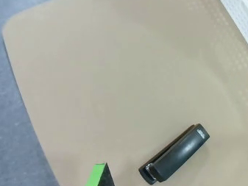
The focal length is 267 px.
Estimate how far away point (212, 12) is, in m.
0.535
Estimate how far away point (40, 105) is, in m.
0.393
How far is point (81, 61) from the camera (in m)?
0.432
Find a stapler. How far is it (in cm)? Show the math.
Position in the image: (176, 153)
Edges: (144, 180), (205, 131)
Size in pixels = √((205 - 144)² + (180 - 131)²) = 78 px
Actual size ≈ 12.1 cm
Distance = focal length × actual size / size in pixels = 267 × 12.1 / 78 = 41.4 cm
